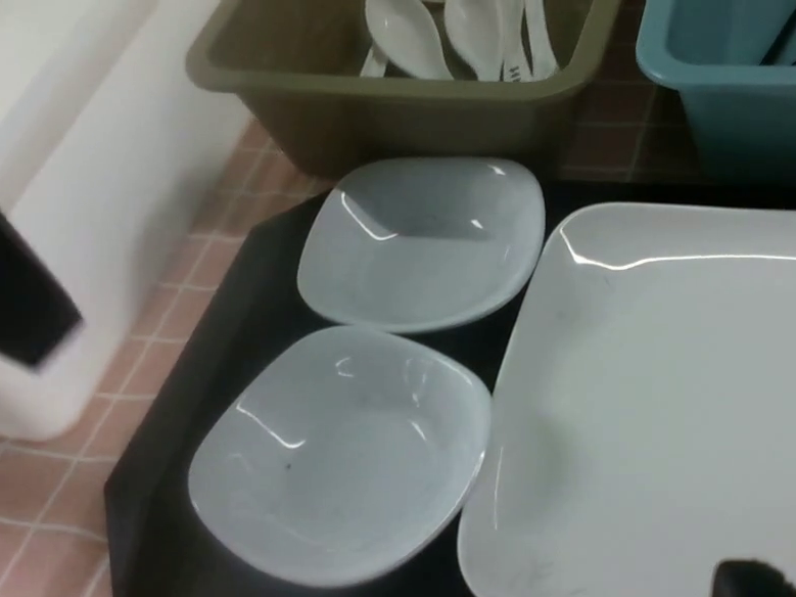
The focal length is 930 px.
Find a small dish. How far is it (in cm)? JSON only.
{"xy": [337, 456], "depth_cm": 45.7}
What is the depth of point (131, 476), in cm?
45.1
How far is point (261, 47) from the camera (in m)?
0.557
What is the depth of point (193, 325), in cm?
53.4
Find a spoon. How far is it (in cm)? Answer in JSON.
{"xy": [419, 42], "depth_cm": 61.0}
